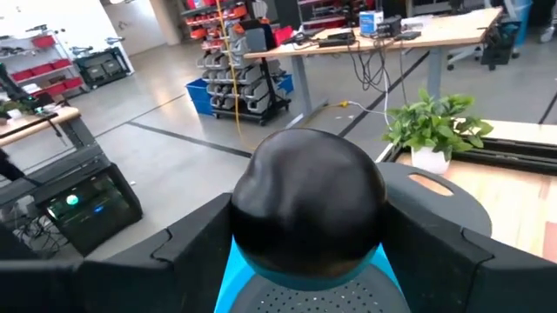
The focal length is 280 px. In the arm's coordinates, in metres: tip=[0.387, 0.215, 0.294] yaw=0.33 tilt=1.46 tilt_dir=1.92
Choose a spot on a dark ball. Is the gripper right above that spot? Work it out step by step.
Dark ball: pixel (306, 209)
Spot straight below the gripper: (306, 208)
Error right in the image ≈ 0.000 m
Error up in the image ≈ -0.020 m
Image right, in the arm's axes = (cos(yaw), sin(yaw)) = (cos(0.33), sin(0.33)) = (0.946, 0.324)
Image up, in the arm's axes = (-sin(yaw), cos(yaw)) = (-0.324, 0.946)
Move = error right · image right + error up · image up = 0.000 · (0.946, 0.324) + (-0.020) · (-0.324, 0.946) = (0.006, -0.019) m
Target = tip + move = (0.387, 0.215) + (0.006, -0.019) = (0.393, 0.196) m
Length of the move = √(0.006² + (-0.019)²) = 0.01992 m
Lined up (within 0.02 m)? 0.01992 < 0.02, so yes
